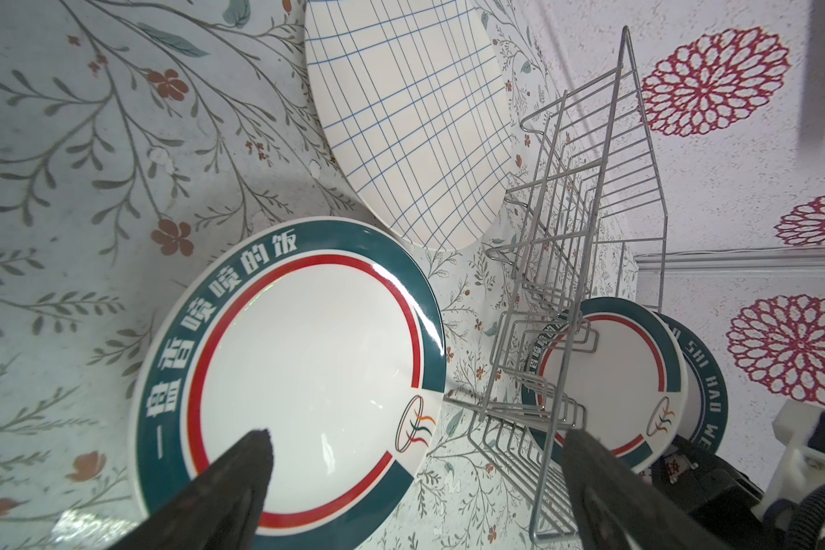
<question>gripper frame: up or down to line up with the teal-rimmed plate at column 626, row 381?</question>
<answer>down</answer>
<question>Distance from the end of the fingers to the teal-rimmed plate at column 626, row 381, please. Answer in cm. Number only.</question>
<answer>30.0</answer>
